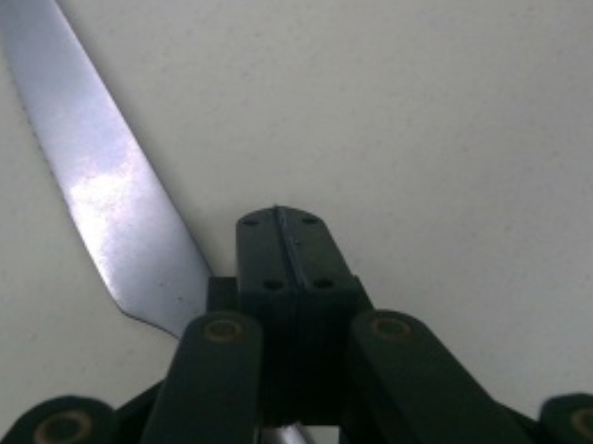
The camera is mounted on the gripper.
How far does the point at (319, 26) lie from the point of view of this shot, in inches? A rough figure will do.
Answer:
5 inches
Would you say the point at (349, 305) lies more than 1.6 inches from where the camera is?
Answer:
yes
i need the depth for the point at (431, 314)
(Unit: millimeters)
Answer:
126 millimeters
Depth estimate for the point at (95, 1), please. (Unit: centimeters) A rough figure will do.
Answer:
11 centimeters
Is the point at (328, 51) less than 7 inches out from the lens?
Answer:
yes
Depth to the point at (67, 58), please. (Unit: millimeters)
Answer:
111 millimeters
